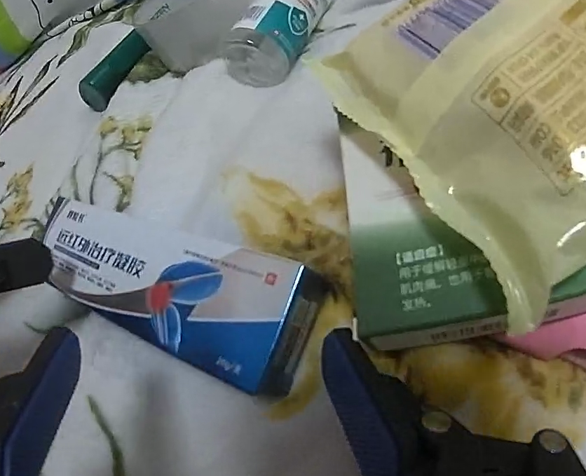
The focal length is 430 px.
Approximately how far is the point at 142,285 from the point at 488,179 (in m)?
0.119

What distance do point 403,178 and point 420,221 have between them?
1.4 cm

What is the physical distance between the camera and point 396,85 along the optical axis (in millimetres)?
112

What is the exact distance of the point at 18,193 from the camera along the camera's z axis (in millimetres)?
278

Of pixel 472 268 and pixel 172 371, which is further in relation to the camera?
pixel 172 371

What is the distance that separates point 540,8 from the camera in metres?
0.092

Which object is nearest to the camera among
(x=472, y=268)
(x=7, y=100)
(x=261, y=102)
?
(x=472, y=268)

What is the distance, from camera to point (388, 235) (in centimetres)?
11.4

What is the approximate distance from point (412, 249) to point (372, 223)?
1.4 centimetres

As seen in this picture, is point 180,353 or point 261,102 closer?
point 180,353

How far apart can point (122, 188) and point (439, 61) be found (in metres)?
0.175

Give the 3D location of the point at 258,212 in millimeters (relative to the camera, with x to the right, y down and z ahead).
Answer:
(-14, -10, 169)

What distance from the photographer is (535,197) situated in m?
0.084

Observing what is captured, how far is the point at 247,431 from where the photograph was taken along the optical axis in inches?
5.23

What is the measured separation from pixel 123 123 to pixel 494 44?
0.211m

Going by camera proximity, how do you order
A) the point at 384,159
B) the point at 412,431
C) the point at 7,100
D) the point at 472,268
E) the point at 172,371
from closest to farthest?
the point at 412,431 < the point at 472,268 < the point at 384,159 < the point at 172,371 < the point at 7,100

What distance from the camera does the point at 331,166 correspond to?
0.170m

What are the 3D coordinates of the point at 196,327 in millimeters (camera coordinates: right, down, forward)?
(-30, 29, 134)

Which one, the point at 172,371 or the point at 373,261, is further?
the point at 172,371

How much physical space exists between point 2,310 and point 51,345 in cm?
16.5

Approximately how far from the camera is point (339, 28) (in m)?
0.220

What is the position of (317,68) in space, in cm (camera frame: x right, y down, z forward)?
(0.9, -5.5, 13.3)

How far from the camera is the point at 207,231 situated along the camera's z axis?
0.175m
